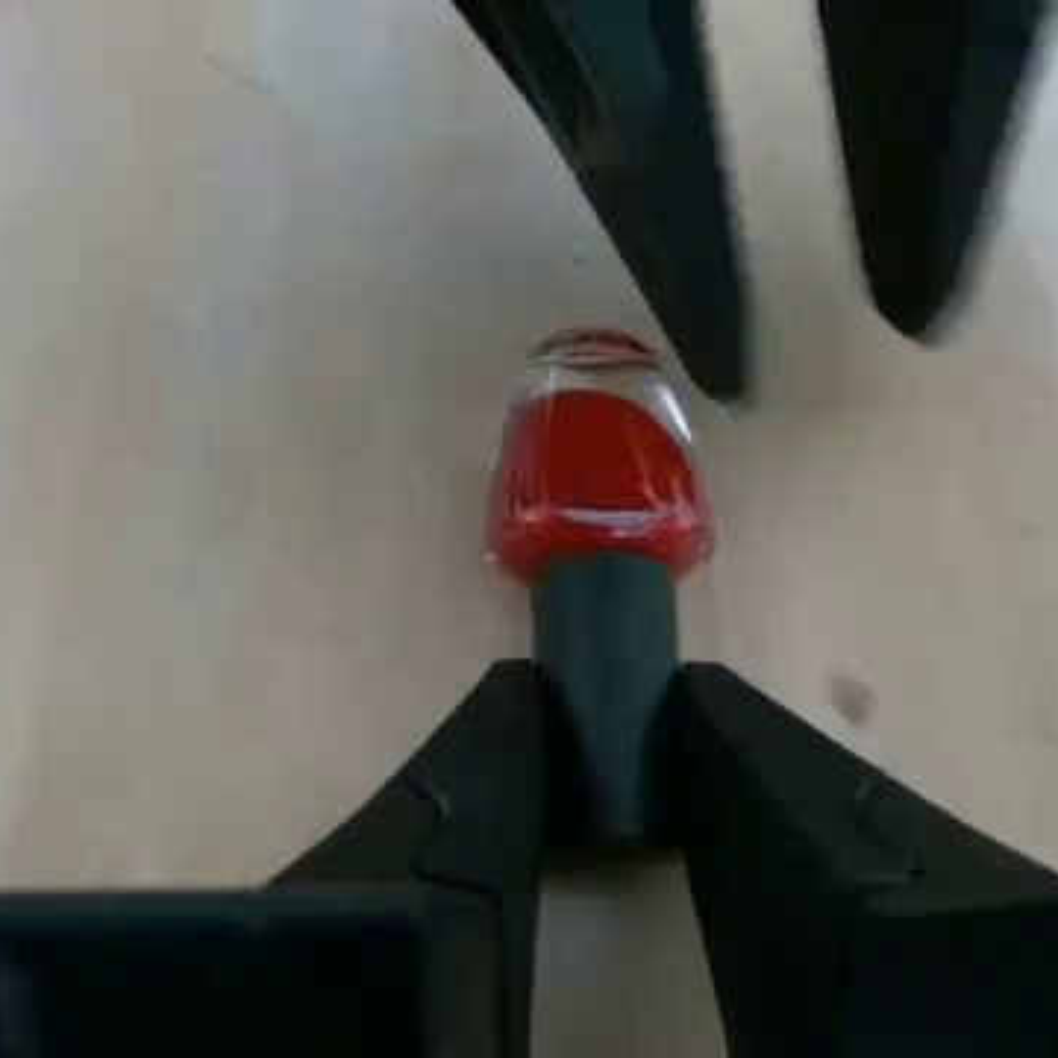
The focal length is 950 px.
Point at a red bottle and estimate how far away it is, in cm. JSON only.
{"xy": [598, 489], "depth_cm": 9.7}
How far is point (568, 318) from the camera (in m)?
0.129
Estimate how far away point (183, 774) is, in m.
0.096
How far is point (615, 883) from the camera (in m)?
0.091
